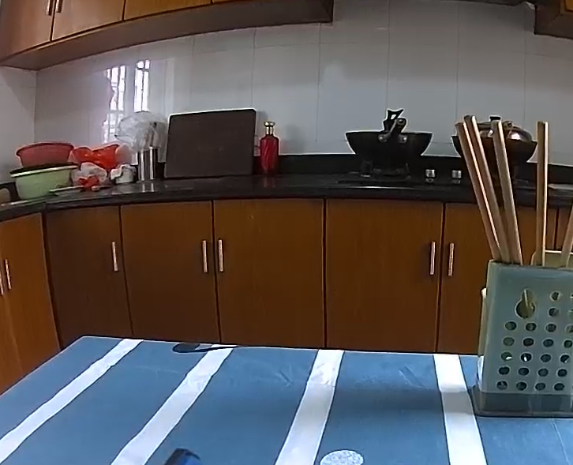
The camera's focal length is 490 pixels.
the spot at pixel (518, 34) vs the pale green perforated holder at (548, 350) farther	spot at pixel (518, 34)
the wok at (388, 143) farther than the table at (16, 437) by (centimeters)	126
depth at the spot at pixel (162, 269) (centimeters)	171
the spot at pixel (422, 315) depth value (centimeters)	154
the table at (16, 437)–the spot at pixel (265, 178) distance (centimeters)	155
